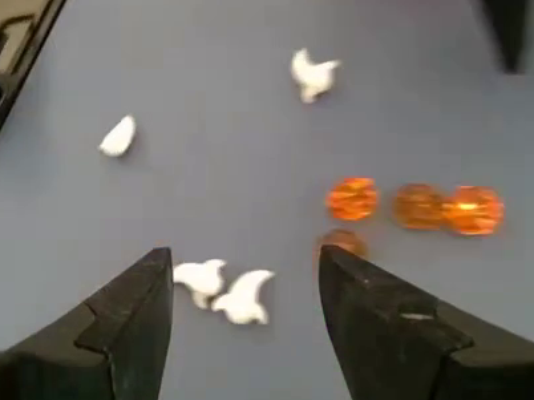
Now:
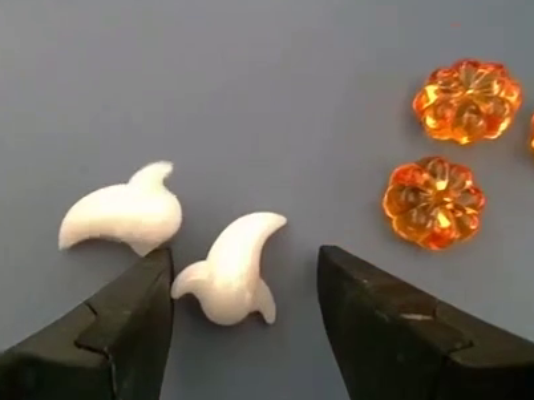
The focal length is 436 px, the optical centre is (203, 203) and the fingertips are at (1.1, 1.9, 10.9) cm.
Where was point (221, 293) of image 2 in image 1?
[237, 307]
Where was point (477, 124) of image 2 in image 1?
[363, 207]
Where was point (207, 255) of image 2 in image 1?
[231, 291]
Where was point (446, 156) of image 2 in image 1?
[346, 227]
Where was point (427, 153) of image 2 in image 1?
[340, 226]
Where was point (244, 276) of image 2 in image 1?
[250, 302]
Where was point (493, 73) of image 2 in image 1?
[365, 182]
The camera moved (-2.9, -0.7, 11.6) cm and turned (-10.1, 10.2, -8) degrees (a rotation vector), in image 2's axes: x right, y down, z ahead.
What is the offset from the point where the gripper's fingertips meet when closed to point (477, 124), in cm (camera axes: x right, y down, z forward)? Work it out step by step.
Same point in image 1: (363, 207)
Lens distortion: small
Corrected for the turn = (363, 207) rotated by (10.1, -10.2, 8) degrees = (284, 147)
Parallax in x = 284 - 477 = -193 px
Pixels from centre = 284 - 203 = 81 px
Depth = (focal length * move right - pixels from centre * move ahead) / parallax = (436 * (-2.9) - 81 * 11.6) / (-193) = (-1264.4 - 939.6) / (-193) = -2204 / (-193) = 11.4 cm
Right of the camera = (x - centre x) * depth / focal length = (477 - 203) * 11.4 / 436 = 7.2 cm
Down from the camera = (y - centre y) * depth / focal length = (124 - 203) * 11.4 / 436 = -2.1 cm
Offset = (right, down, depth) - fingertips = (7.2, -2.1, 11.4) - (1.1, 1.9, 10.9) = (6.1, -4.0, 0.5) cm
Between the fingers? no
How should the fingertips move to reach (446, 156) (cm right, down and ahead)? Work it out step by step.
Same point in image 1: (346, 227)
Lens distortion: small
Corrected for the turn = (346, 227) rotated by (10.1, -10.2, 8) degrees = (265, 164)
Parallax in x = 265 - 446 = -181 px
Pixels from centre = 265 - 203 = 62 px
Depth = (focal length * move right - pixels from centre * move ahead) / parallax = (436 * (-2.9) - 62 * 11.6) / (-181) = (-1264.4 - 719.2) / (-181) = -1983.6 / (-181) = 11.0 cm
Right of the camera = (x - centre x) * depth / focal length = (446 - 203) * 11.0 / 436 = 6.1 cm
Down from the camera = (y - centre y) * depth / focal length = (156 - 203) * 11.0 / 436 = -1.2 cm
Offset = (right, down, depth) - fingertips = (6.1, -1.2, 11.0) - (1.1, 1.9, 10.9) = (5.0, -3.1, 0.1) cm
Between the fingers? no
